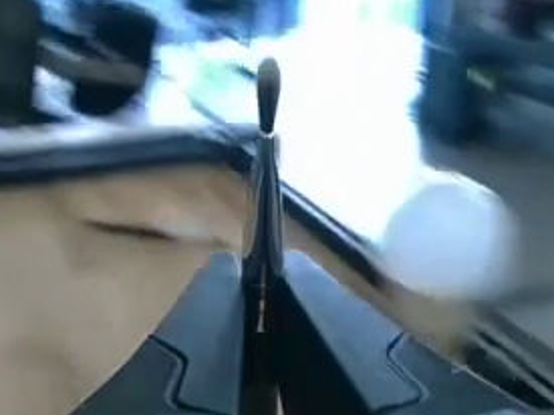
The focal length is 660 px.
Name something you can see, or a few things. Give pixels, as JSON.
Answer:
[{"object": "slim dark makeup brush", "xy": [262, 200]}]

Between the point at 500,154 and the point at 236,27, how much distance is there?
1815mm

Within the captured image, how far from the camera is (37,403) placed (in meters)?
0.370

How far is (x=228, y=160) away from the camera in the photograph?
0.742 meters

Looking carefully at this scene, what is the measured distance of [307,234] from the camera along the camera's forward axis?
59.3 centimetres

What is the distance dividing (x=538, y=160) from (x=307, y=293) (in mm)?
3555

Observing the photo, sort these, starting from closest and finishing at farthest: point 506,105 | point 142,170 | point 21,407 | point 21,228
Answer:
point 21,407, point 21,228, point 142,170, point 506,105

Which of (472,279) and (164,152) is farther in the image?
(164,152)

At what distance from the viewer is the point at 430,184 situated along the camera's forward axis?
30.2 centimetres

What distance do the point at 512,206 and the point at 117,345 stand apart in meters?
2.680

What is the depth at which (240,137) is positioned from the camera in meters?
0.765

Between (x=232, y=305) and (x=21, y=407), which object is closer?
(x=232, y=305)

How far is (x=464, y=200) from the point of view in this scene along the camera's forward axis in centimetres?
29.6

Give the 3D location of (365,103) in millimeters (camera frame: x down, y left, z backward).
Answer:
(-646, -533, -4112)

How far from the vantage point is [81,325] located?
444mm

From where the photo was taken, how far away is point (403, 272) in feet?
0.980

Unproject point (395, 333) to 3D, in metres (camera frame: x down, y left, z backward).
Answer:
(0.014, -0.013, -0.079)

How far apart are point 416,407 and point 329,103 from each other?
4.123 metres
